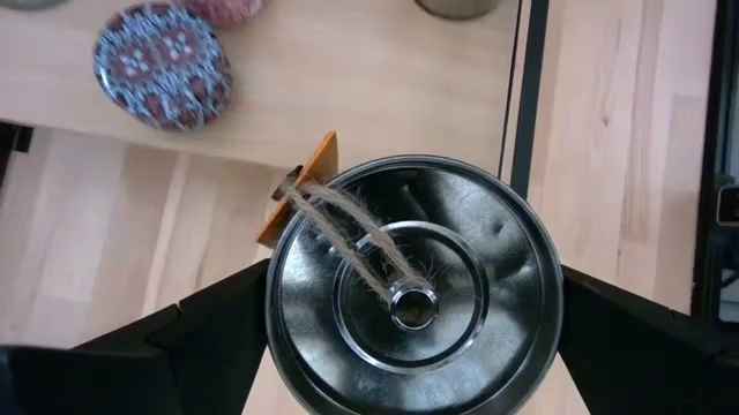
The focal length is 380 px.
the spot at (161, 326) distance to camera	6.4 centimeters
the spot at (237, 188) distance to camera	37.0 centimeters
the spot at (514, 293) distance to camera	9.4 centimeters
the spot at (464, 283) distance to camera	9.3 centimeters
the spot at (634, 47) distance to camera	43.3 centimeters
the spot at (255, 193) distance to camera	37.2 centimeters
